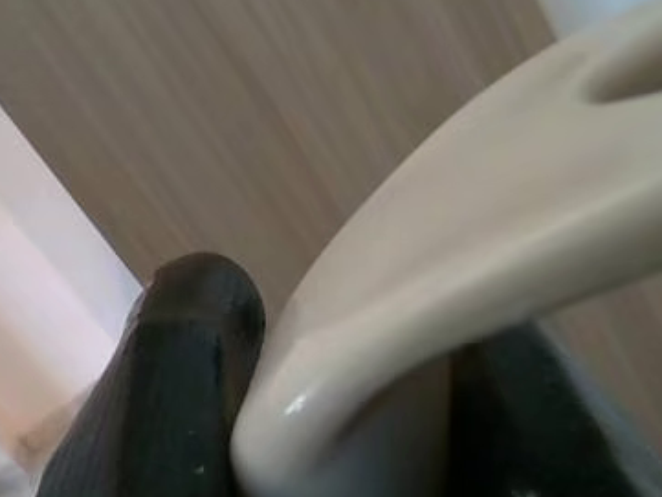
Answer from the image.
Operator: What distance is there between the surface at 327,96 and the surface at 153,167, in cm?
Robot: 16.7 cm.
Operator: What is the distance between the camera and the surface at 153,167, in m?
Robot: 0.651 m.
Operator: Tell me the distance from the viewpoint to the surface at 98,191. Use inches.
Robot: 25.3 in.
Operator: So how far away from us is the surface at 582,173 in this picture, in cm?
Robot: 7.3 cm.
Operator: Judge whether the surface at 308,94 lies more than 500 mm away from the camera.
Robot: Yes.
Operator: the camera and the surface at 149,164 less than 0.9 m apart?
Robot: Yes.
